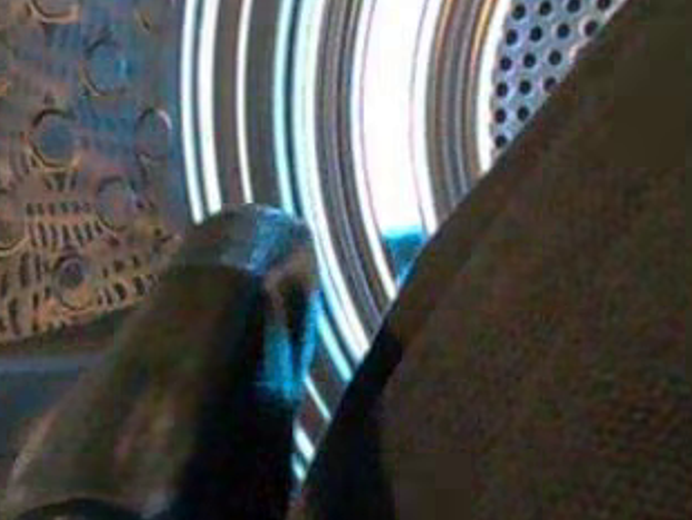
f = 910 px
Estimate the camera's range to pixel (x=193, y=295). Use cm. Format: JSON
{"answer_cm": 7.6}
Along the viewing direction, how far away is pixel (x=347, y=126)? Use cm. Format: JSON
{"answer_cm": 48.8}
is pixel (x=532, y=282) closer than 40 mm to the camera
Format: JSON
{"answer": false}
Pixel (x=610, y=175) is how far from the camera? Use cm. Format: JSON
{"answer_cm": 7.0}
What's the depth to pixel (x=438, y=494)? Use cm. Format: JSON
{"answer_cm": 6.9}
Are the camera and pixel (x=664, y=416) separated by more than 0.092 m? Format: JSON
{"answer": false}
